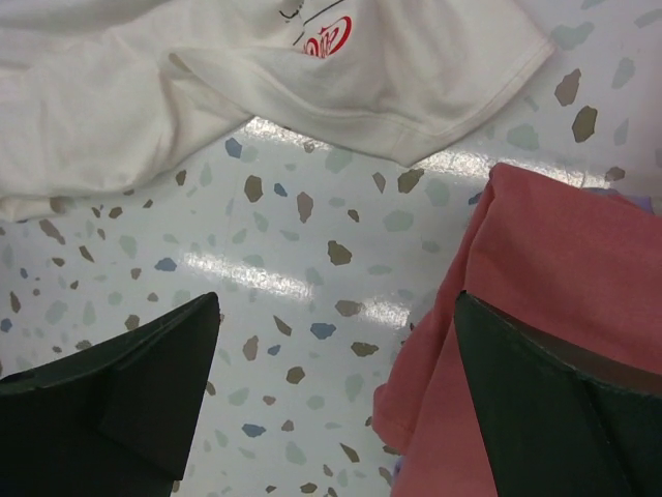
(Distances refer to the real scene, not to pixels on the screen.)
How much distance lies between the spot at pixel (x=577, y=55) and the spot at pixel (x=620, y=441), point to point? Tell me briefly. Straight line: 9.5 inches.
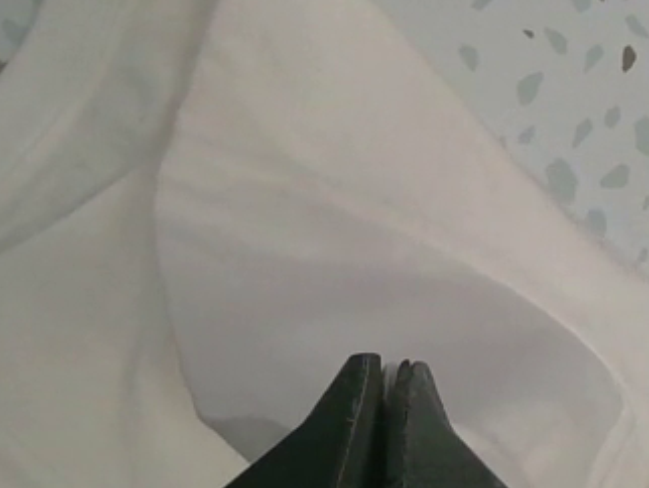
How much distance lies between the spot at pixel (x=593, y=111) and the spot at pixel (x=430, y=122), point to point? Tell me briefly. Straight line: 3.2 inches.
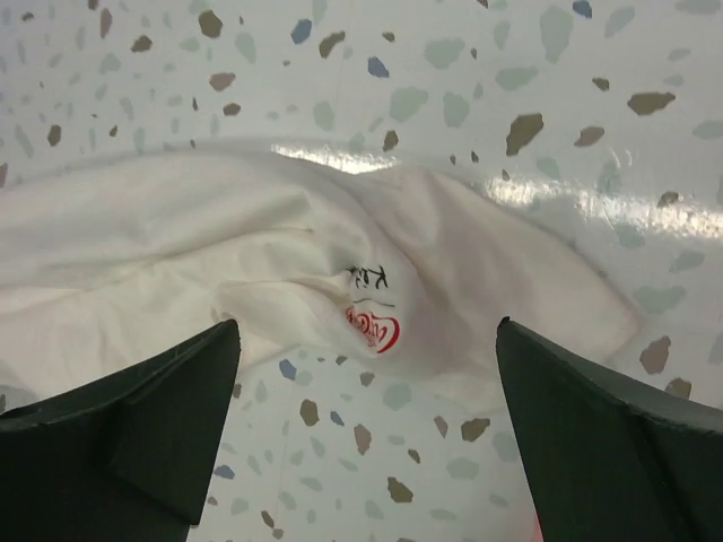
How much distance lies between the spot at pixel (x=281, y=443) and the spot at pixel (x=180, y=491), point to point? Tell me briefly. Straight line: 8.8 inches.
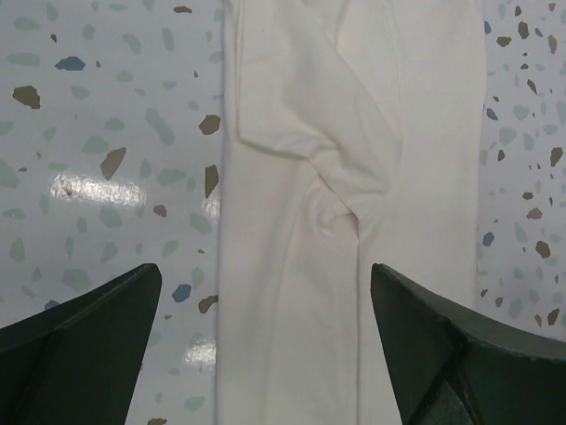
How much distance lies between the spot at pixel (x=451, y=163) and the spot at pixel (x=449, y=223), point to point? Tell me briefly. Straight line: 2.3 inches.
